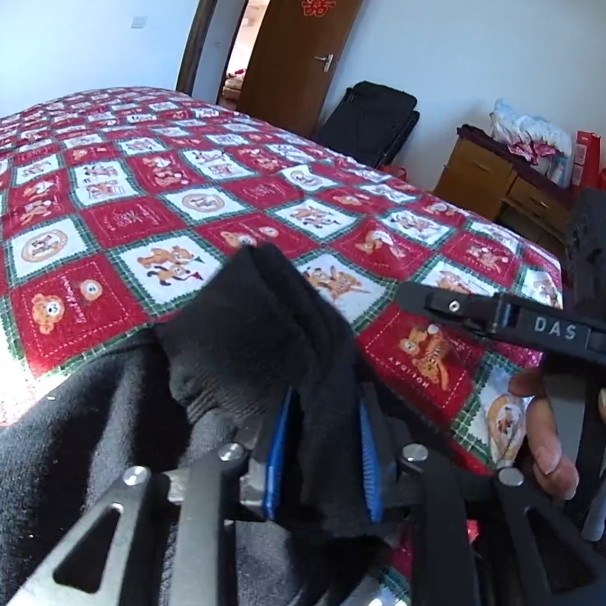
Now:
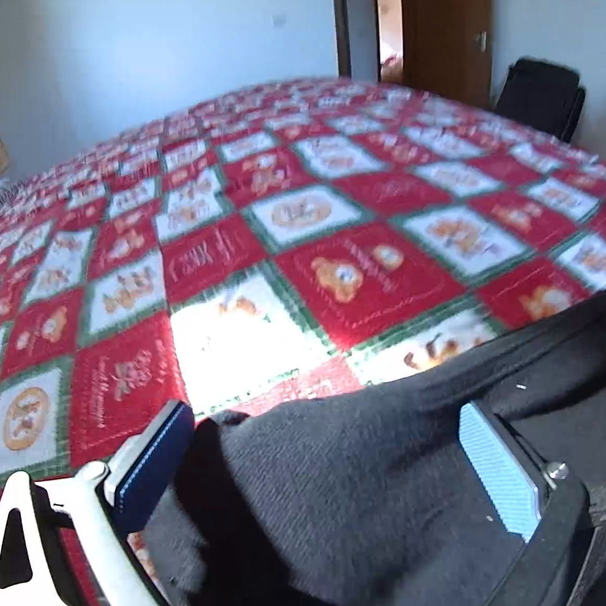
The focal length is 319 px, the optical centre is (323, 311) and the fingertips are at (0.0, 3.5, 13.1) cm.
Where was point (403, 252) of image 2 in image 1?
[104, 284]
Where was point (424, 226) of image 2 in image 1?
[137, 256]
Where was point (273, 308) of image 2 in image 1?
out of view
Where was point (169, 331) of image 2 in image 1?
out of view
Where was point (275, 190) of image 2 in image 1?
[37, 220]
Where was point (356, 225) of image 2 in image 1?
[80, 258]
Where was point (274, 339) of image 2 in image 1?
out of view
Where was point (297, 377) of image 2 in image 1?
[5, 400]
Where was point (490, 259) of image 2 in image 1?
[188, 286]
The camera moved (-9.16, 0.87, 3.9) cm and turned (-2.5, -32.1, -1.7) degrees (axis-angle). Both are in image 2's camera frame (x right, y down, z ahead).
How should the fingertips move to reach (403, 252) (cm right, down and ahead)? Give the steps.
Match in image 1: (104, 284)
Lens distortion: too large to triangulate
Depth by eye ≈ 22.4 cm
Right of the camera ≈ 5.8 cm
Down from the camera ≈ -4.3 cm
Offset = (right, down, depth) − fingertips = (5.8, -4.3, 22.4) − (0.0, 3.5, 13.1) = (5.8, -7.8, 9.3) cm
Would the fingertips close on that exact spot? no
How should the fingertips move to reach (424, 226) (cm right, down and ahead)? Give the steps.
Match in image 1: (137, 256)
Lens distortion: too large to triangulate
Depth by eye ≈ 24.7 cm
Right of the camera ≈ 8.3 cm
Down from the camera ≈ -7.0 cm
Offset = (right, down, depth) − fingertips = (8.3, -7.0, 24.7) − (0.0, 3.5, 13.1) = (8.3, -10.5, 11.6) cm
Would the fingertips close on that exact spot? no
